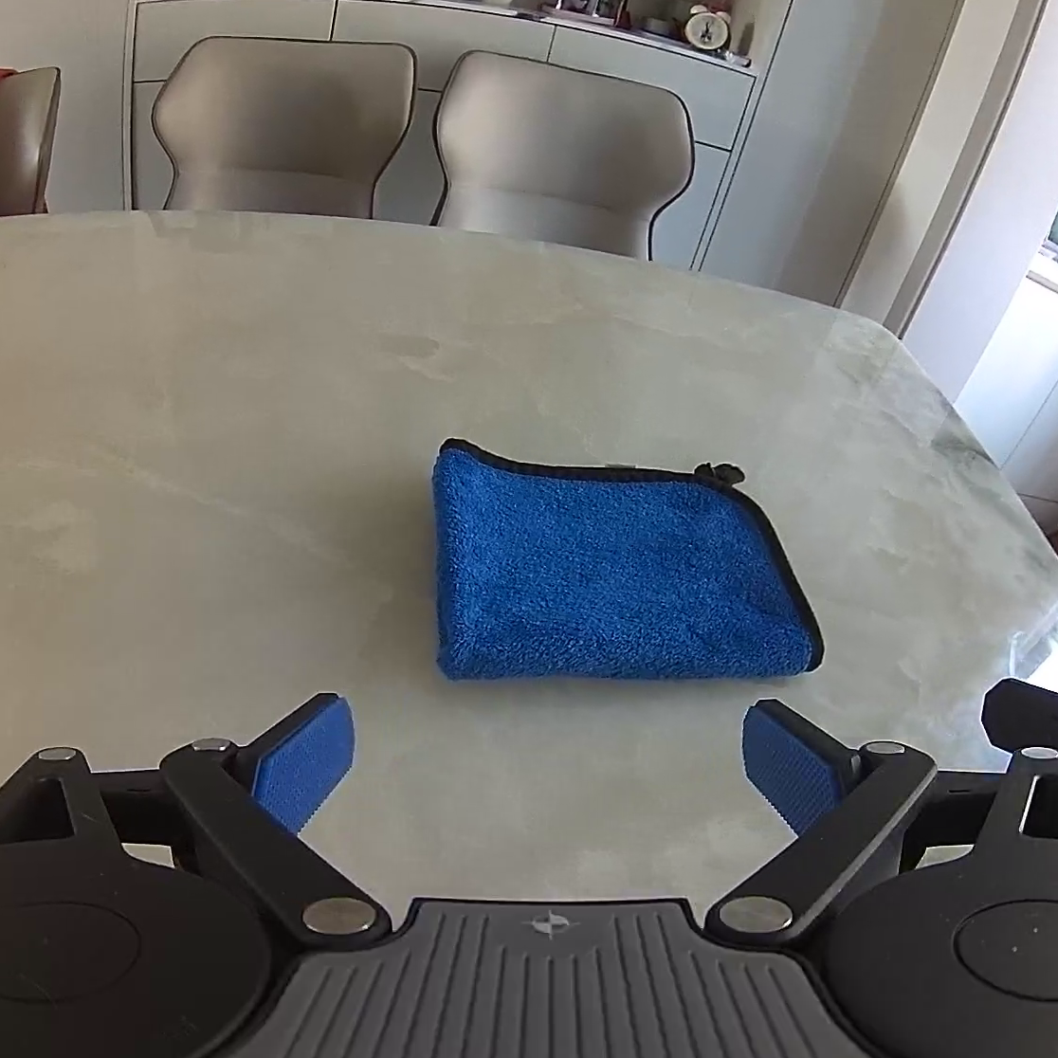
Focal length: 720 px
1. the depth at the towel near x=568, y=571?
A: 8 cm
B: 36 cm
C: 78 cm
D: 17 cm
B
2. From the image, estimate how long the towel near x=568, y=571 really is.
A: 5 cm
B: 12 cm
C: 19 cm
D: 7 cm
C
